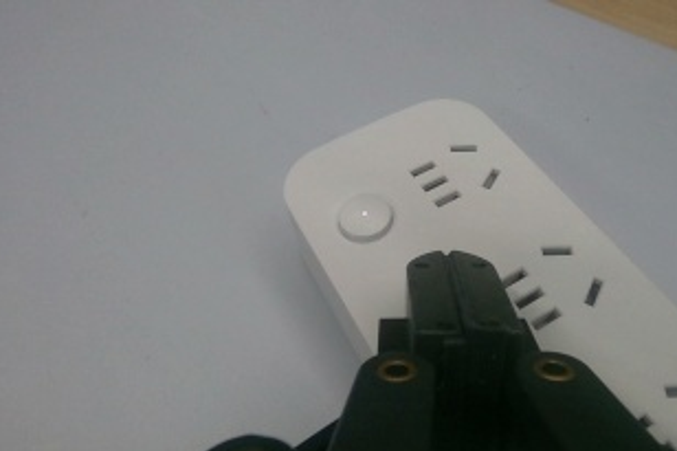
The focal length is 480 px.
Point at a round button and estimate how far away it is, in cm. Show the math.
Position in the image: (365, 216)
Endpoints: (337, 218), (392, 218)
Span in the image = 392 - 337 = 55 px
Physical span: about 1.5 cm
Distance from the camera = focal length * physical span / span in the image = 480 * 1.5 / 55 = 13.1 cm
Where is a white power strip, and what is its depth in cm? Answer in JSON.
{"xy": [546, 298], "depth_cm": 11.4}
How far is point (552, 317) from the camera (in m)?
0.115
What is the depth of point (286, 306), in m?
0.152
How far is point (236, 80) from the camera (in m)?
0.209
